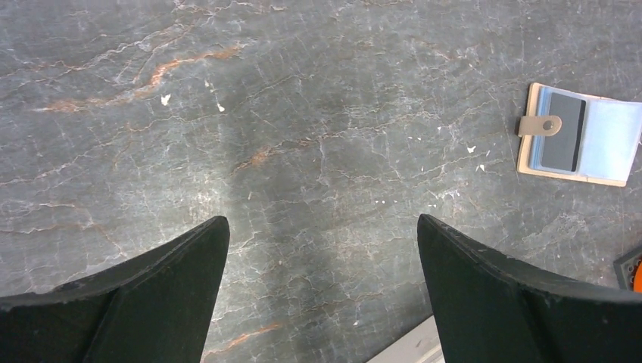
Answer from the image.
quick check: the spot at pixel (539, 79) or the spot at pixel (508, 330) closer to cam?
The nearer one is the spot at pixel (508, 330).

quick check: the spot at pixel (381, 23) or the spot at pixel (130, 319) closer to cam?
The nearer one is the spot at pixel (130, 319).

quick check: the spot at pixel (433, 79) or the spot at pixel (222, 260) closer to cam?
The nearer one is the spot at pixel (222, 260).

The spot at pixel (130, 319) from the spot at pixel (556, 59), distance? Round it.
Approximately 19 in.

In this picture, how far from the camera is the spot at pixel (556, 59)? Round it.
15 in, roughly.

